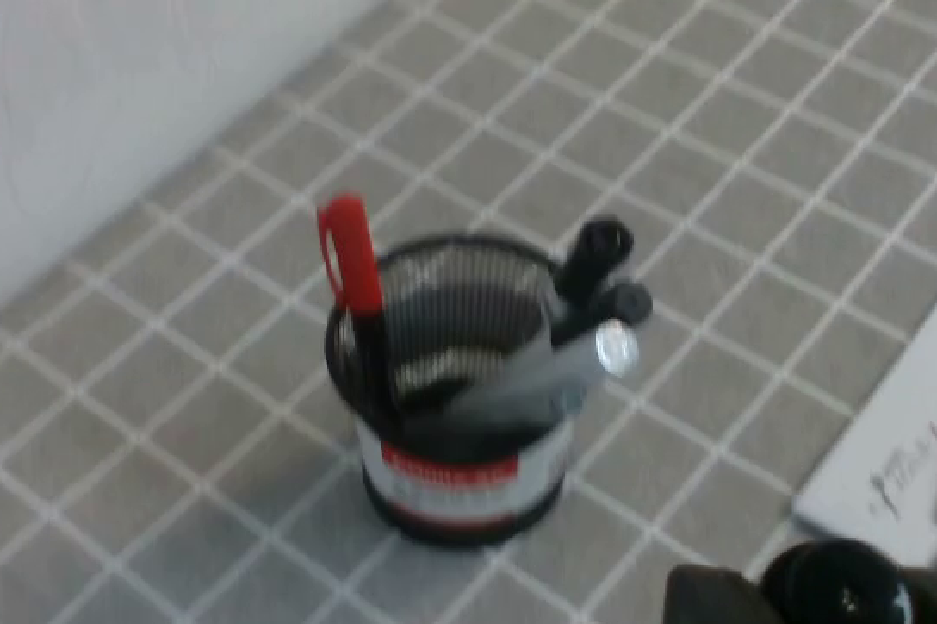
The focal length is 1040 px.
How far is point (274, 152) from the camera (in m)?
0.523
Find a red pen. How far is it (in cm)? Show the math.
Position in the image: (343, 223)
Endpoints: (336, 197), (382, 414)
Size in the image = √((382 - 336)² + (414 - 197)²) = 222 px
True size ≈ 7.1 cm
Distance = focal length × true size / size in the image = 1040 × 7.1 / 222 = 33.3 cm
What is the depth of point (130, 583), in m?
0.412
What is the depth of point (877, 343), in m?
0.444
